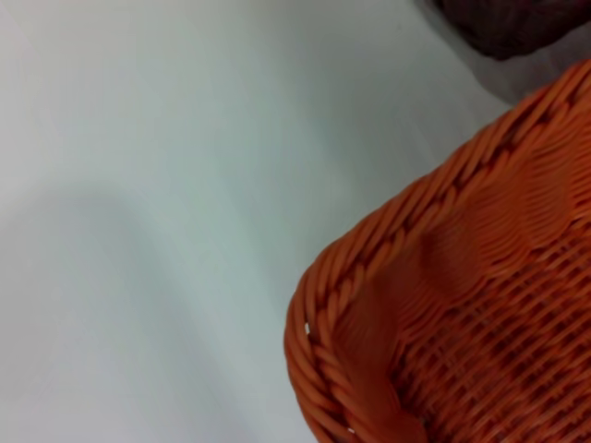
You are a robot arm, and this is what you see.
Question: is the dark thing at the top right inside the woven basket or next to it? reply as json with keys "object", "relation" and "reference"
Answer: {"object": "dark thing", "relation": "next to", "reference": "woven basket"}

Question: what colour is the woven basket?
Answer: reddish orange

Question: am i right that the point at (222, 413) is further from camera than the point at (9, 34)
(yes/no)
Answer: no

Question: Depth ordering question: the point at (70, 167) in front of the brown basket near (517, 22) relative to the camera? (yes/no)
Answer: no

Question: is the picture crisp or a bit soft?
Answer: a bit soft and blurry

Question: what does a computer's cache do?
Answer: it keeps recently or often used data close by so it can be reached faster.

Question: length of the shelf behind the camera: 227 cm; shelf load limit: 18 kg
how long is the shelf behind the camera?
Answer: 227 cm

